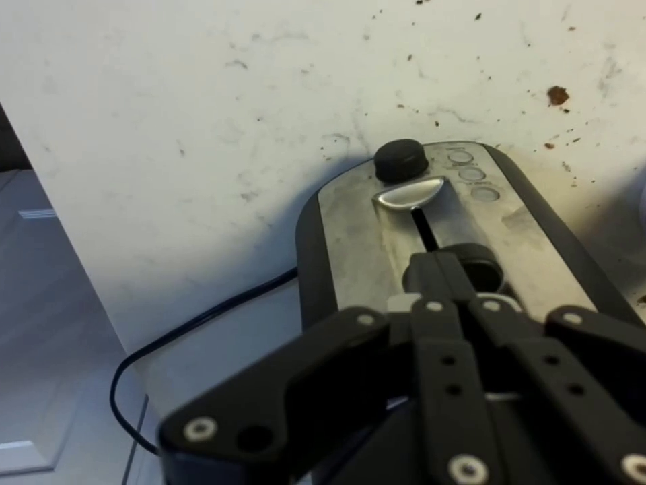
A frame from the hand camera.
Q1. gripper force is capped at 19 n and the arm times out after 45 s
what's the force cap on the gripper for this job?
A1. 19 n

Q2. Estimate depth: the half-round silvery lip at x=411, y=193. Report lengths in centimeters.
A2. 25.6 centimetres

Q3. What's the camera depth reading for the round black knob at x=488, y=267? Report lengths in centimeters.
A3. 18.3 centimetres

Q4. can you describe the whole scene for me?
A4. a black gripper reaches in from the bottom over a silver and dark-sided appliance that looks like a toaster, with a lever, knobs and a few small round buttons on its end. it sits on a white, faintly marked surface dotted with brown crumbs. a black cord runs off to the left over the edge, where pale cabinet-like panels show below.

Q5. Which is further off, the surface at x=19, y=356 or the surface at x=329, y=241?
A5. the surface at x=19, y=356

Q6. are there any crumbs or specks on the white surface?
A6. yes, there are dark brown bits scattered across it.

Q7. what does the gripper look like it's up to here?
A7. it seems to be working the controls on the end of a toaster-like appliance.

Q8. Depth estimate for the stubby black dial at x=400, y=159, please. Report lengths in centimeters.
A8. 25.8 centimetres

